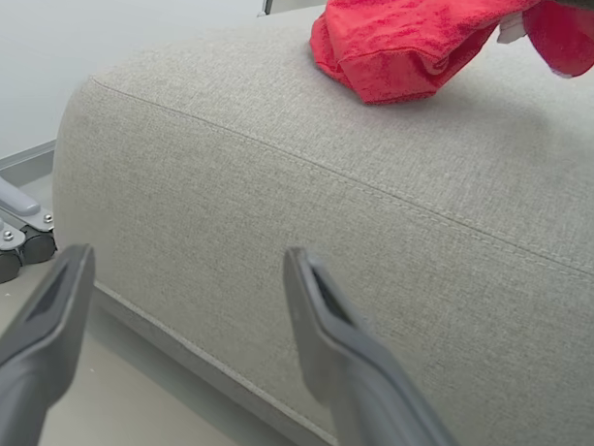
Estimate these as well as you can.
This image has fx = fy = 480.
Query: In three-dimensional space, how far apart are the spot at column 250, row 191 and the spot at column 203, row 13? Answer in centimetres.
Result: 91.2
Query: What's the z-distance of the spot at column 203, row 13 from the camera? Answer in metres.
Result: 1.123
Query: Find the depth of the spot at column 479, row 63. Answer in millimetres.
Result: 537
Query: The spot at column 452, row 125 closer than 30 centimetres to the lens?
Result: No.
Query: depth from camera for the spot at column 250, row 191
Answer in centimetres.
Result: 36.9
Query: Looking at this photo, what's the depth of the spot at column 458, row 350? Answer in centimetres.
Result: 33.6
